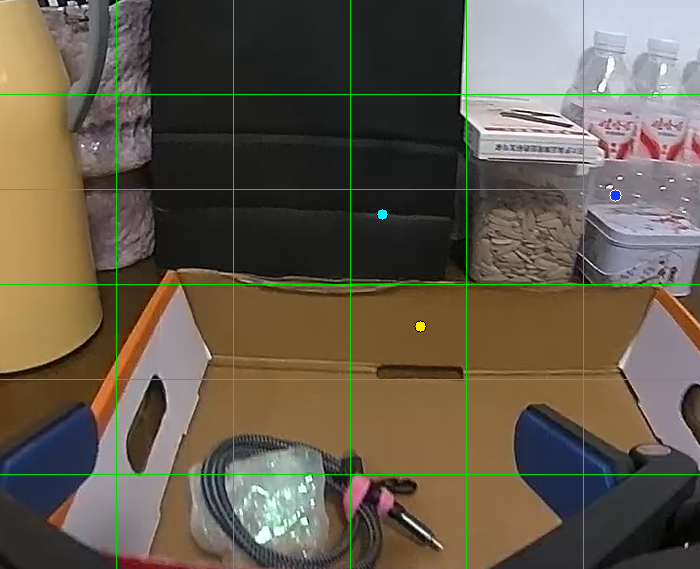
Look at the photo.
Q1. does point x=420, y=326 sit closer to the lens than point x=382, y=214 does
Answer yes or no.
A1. Yes

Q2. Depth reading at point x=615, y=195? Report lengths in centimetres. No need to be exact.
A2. 60 centimeters

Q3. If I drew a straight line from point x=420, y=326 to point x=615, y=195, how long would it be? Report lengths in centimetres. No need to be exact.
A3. 31 centimeters

